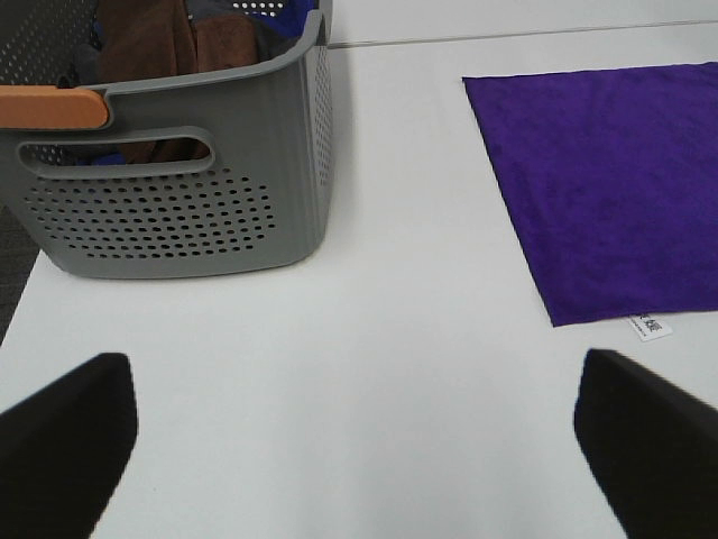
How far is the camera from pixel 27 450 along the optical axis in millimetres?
83

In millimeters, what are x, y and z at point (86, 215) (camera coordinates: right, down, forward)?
(-194, -21, 401)

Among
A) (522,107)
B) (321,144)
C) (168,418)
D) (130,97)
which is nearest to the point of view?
(130,97)

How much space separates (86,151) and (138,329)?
0.144 metres

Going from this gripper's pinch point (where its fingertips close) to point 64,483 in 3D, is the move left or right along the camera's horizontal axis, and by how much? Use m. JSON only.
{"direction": "left", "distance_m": 0.049}

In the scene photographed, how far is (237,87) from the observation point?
12.74 inches

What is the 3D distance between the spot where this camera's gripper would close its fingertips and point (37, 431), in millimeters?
60

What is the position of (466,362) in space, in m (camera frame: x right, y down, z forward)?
(0.079, 0.085, 0.400)

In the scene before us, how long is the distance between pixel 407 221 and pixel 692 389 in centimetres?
24.7

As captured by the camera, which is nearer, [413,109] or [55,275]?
[55,275]

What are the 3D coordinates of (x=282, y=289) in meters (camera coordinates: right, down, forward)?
(-0.061, 0.036, 0.454)

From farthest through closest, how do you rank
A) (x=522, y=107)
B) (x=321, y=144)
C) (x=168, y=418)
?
(x=522, y=107), (x=321, y=144), (x=168, y=418)

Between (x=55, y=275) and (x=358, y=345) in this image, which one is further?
(x=55, y=275)

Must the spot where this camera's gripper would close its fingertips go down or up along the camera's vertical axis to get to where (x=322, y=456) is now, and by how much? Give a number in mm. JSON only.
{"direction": "down", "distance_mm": 105}

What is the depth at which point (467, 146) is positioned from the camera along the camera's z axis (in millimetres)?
563

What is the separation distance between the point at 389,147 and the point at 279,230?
0.189 m

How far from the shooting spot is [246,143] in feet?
1.176

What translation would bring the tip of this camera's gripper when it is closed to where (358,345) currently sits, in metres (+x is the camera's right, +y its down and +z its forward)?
(0.001, 0.043, 0.294)

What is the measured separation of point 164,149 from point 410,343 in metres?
0.225

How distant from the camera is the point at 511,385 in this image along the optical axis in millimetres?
387

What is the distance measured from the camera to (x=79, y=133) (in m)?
0.338

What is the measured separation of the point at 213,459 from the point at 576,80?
21.16 inches

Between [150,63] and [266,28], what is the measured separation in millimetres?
135

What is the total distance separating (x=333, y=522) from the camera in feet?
1.100

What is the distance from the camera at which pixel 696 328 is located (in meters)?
0.409

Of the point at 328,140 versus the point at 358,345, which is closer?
the point at 358,345

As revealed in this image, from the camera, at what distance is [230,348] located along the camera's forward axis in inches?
16.51
